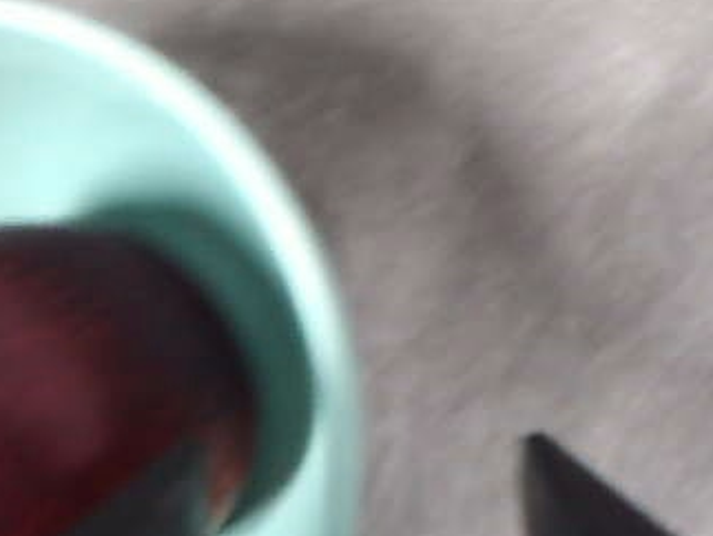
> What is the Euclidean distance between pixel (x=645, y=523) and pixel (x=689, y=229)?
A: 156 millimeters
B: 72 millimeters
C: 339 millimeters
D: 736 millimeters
B
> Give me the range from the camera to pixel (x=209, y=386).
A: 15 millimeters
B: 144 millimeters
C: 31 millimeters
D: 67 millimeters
B
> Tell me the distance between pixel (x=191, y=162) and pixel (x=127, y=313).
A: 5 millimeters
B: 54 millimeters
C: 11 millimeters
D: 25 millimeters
D
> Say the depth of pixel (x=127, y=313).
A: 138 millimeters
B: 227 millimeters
A
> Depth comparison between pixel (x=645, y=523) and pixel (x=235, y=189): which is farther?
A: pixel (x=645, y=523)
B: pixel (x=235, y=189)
B
